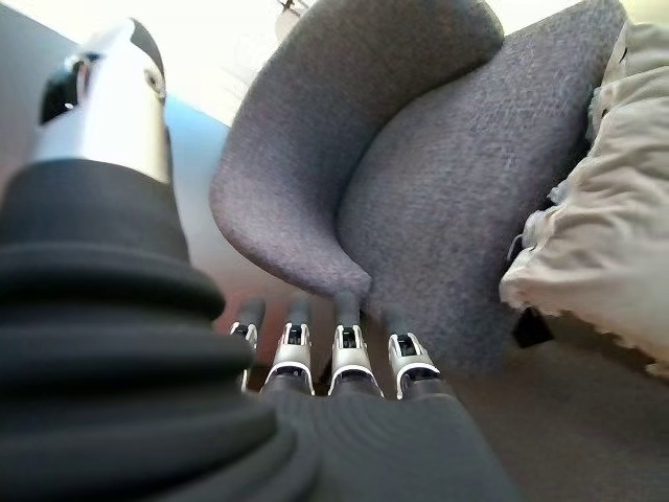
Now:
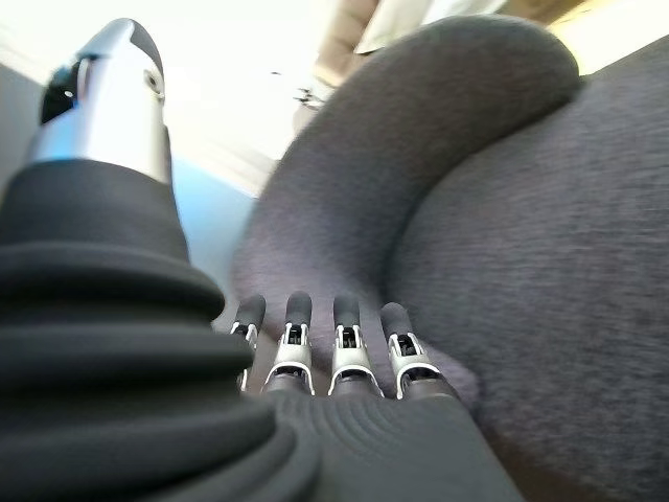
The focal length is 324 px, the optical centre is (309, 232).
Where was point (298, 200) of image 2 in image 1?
[266, 131]
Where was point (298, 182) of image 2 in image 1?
[266, 114]
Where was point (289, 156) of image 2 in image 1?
[256, 86]
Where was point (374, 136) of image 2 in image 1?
[334, 73]
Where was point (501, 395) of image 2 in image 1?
[375, 288]
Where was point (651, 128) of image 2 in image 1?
[511, 105]
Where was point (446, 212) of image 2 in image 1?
[385, 152]
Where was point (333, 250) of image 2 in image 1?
[295, 178]
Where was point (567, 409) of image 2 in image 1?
[401, 296]
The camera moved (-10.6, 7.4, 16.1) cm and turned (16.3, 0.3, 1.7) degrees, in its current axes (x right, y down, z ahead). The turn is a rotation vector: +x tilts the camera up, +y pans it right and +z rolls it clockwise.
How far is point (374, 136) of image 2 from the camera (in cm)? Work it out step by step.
Same point in image 1: (334, 73)
Lens distortion: small
With the camera's turn undone = (334, 73) rotated by (-16.3, -0.3, -1.7) degrees = (327, 175)
Shift in x = 327 - 374 = -47 px
Pixels from centre = 327 - 309 = 18 px
Depth = (focal length × move right - pixels from centre × move ahead) / shift = (324 × (-10.6) - 18 × 16.1) / (-47) = (-3434.4 - 289.8) / (-47) = -3724.2 / (-47) = 79.2 cm
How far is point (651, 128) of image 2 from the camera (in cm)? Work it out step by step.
Same point in image 1: (511, 105)
Lens distortion: too large to triangulate
Depth ≈ 41.2 cm
